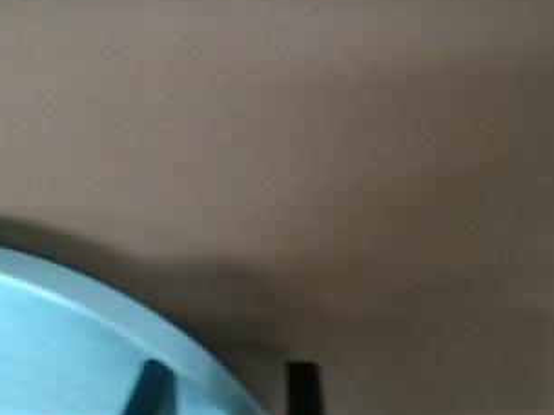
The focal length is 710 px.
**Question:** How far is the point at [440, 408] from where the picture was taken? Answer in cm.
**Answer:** Approx. 16.8 centimetres

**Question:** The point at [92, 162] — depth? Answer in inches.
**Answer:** Approx. 6.0 inches

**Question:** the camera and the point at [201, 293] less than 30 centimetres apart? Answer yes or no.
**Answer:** Yes

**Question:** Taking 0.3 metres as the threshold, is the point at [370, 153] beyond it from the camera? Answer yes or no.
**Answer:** No

